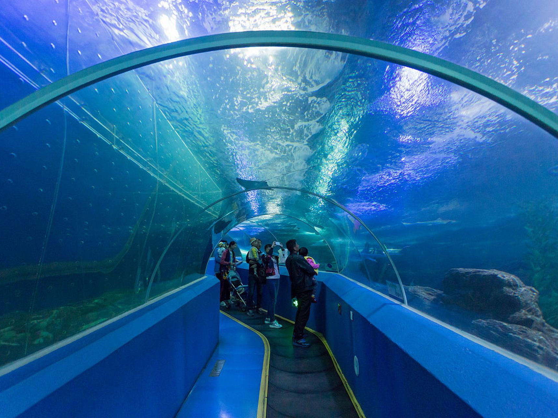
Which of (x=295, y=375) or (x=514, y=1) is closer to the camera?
(x=514, y=1)

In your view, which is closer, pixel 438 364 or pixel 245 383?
pixel 438 364

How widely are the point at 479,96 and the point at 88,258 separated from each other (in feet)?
12.9

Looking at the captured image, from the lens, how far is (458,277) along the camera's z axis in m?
4.57

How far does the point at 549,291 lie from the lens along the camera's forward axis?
259cm

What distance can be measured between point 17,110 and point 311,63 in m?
2.25

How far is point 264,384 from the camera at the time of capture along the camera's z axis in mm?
3942

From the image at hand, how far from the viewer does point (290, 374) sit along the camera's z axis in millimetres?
4332

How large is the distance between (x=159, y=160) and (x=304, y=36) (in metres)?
2.43

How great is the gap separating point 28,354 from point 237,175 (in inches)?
146

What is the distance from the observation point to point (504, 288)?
3.46 m

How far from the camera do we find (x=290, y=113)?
3148mm

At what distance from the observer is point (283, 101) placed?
2961 mm

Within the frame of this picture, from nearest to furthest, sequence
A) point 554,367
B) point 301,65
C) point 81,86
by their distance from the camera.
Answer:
point 81,86 → point 554,367 → point 301,65

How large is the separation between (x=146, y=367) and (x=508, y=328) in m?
3.64

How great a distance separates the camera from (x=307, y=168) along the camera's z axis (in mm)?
4561

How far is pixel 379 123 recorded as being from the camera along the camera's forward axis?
303cm

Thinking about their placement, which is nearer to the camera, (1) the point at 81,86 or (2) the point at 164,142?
(1) the point at 81,86

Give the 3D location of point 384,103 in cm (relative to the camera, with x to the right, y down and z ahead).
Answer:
(113, -114, 274)

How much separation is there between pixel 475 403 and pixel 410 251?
4035mm

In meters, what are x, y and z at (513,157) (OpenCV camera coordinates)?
(2.81, -0.61, 3.06)

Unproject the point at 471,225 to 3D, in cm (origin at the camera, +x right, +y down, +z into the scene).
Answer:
(552, 46, 731)

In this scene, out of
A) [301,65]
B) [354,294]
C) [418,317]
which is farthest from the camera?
[354,294]
